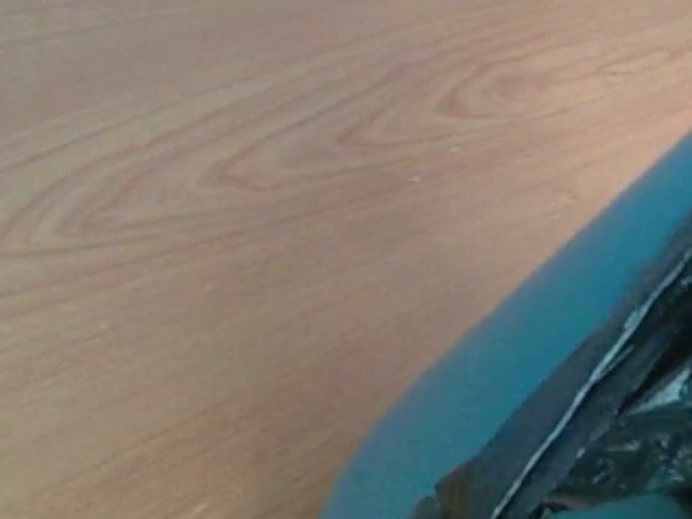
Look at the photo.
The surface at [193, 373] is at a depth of 34.7cm.
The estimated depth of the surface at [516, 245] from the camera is 44.8cm.
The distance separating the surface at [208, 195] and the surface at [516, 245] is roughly 16.4cm.
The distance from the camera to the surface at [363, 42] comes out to 47.0cm.
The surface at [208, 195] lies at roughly 38.6cm from the camera.
